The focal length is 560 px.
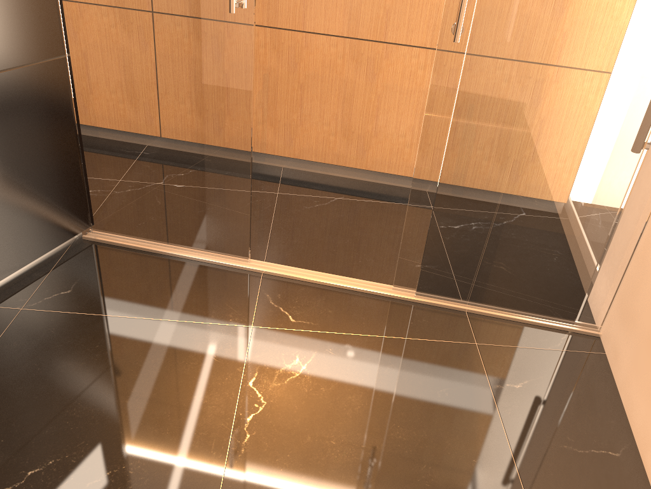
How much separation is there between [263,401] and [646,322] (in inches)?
59.6

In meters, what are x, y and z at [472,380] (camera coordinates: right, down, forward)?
(0.60, 0.56, 2.31)

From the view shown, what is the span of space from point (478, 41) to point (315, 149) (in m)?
1.81

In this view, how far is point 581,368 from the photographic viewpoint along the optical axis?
2.43m

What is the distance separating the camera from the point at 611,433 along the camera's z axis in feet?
7.01

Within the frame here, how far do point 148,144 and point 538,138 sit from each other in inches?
68.1

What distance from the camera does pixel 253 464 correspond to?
6.17ft

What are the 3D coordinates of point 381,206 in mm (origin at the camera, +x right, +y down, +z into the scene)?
(358, -241, 3589)

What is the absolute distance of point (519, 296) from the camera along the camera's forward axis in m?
2.63

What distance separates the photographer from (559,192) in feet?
7.69

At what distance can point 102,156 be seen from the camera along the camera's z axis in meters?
2.73

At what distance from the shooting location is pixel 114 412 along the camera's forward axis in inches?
79.2

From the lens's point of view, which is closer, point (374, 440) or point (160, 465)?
point (160, 465)

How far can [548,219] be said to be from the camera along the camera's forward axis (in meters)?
2.41

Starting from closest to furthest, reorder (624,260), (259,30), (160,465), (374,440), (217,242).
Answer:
(160,465), (374,440), (624,260), (217,242), (259,30)

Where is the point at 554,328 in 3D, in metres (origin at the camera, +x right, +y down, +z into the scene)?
(1.08, 0.40, 2.66)

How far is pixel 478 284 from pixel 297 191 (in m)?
1.46

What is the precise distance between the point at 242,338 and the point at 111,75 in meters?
1.30

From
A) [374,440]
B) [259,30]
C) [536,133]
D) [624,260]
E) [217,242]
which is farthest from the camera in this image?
[259,30]

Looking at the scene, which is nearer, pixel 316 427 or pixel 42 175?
pixel 316 427

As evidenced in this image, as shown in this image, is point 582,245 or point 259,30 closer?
point 582,245

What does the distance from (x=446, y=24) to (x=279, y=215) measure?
5.18 ft

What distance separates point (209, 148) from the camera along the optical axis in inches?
102
